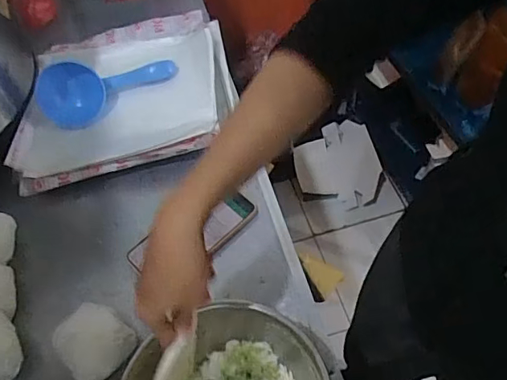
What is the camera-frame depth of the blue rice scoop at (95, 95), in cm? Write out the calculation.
Edge pixels: (36, 79), (175, 77)
Real size parallel to the image plane ≈ 20.7 cm
Size in pixels = √((175 − 36)² + (79 − 77)²) = 139 px
Focal length ≈ 490 px
Depth = focal length × real size ÷ size in pixels = 490 × 20.7 ÷ 139 = 73.0 cm
